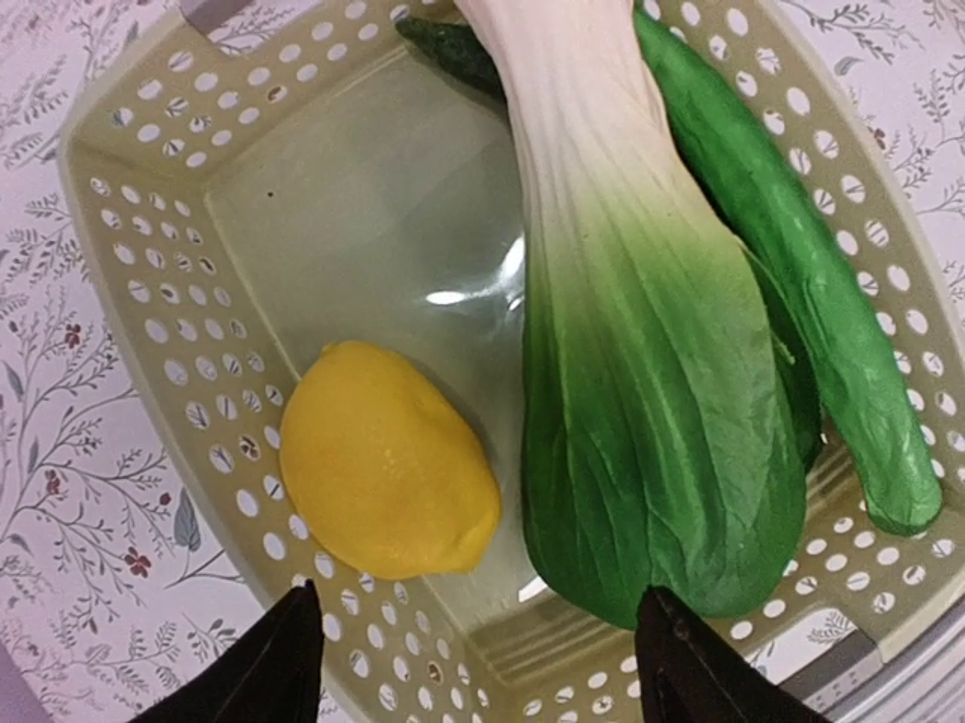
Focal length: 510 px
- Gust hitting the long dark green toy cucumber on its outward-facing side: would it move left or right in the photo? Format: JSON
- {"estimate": "left"}
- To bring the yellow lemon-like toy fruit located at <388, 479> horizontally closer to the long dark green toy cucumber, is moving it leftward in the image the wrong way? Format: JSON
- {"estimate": "yes"}
